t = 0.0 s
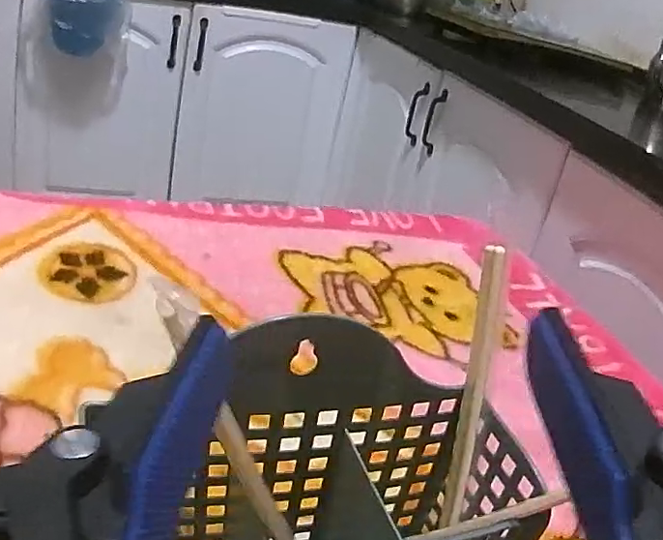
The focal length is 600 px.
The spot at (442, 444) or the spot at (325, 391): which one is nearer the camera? spot at (325, 391)
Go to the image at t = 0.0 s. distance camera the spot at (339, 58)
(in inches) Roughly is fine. 55
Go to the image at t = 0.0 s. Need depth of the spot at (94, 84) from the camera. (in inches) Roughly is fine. 50
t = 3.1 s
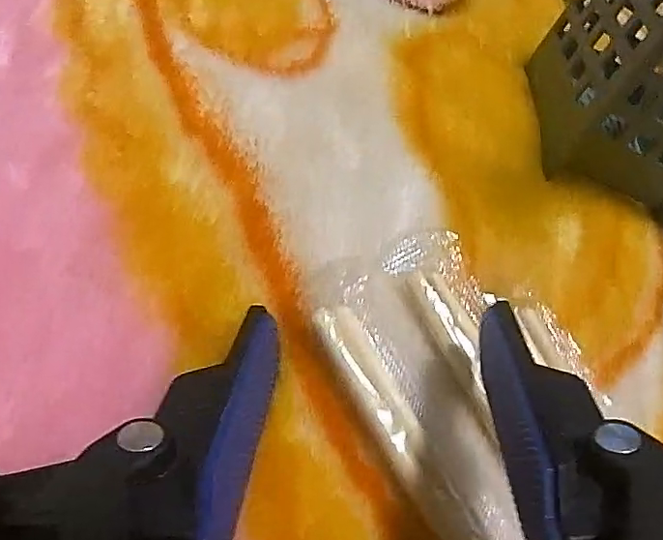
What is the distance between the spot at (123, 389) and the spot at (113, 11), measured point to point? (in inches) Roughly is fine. 4
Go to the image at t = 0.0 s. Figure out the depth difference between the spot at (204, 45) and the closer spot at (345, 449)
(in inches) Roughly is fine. 41
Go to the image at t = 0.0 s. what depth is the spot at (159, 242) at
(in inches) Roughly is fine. 22
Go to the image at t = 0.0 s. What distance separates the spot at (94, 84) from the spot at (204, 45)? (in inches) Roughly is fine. 11
